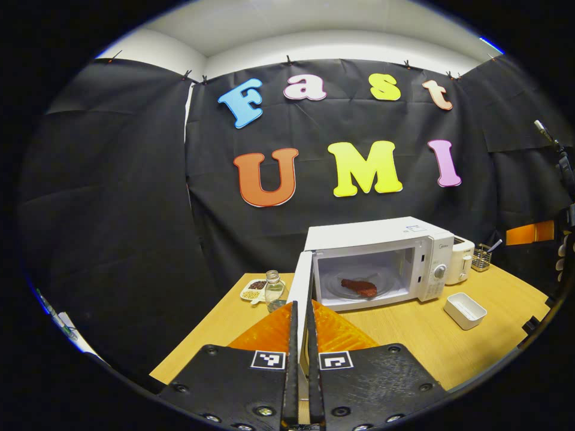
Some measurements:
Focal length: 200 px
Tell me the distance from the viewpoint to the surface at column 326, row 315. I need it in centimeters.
11.3 centimeters

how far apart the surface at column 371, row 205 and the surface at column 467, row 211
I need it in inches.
22.3 inches

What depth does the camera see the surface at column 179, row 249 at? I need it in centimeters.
75.5 centimeters

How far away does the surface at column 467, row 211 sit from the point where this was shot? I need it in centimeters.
66.0 centimeters

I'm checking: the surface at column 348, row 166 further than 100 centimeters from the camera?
no

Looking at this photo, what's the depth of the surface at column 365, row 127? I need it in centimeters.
75.9 centimeters

